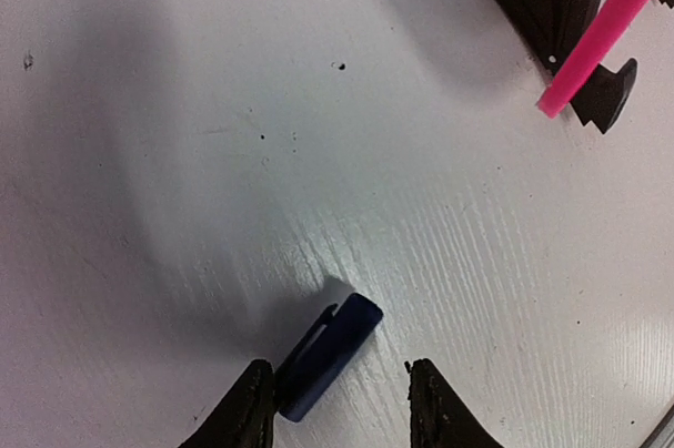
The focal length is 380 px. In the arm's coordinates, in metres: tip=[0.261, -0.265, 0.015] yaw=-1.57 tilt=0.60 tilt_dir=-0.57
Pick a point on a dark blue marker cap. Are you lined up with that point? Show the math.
Dark blue marker cap: pixel (331, 342)
Going straight down, the gripper lands at: (335, 360)
Offset right in the picture ≈ -0.001 m
Offset up in the picture ≈ 0.006 m
Picture right, in the arm's axes = (cos(yaw), sin(yaw)) = (cos(-1.57), sin(-1.57)) = (0.001, -1.000)
Picture up, in the arm's axes = (-sin(yaw), cos(yaw)) = (1.000, 0.001)
Move = offset right * picture right + offset up * picture up = -0.001 * (0.001, -1.000) + 0.006 * (1.000, 0.001) = (0.006, 0.001) m
Goal = tip + move = (0.261, -0.265) + (0.006, 0.001) = (0.267, -0.264) m
Length of the move = sqrt(0.006^2 + 0.001^2) = 0.006 m
Lined up (within 0.02 m)? 0.006 < 0.02, so yes
